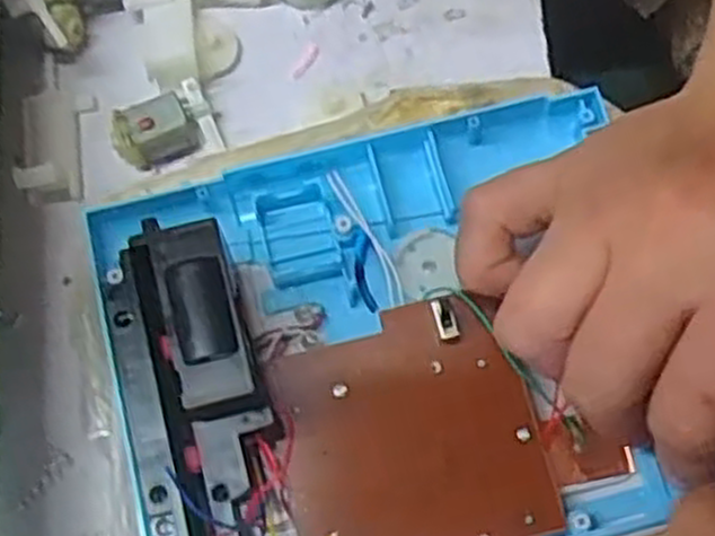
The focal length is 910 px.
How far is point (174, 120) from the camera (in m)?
0.314
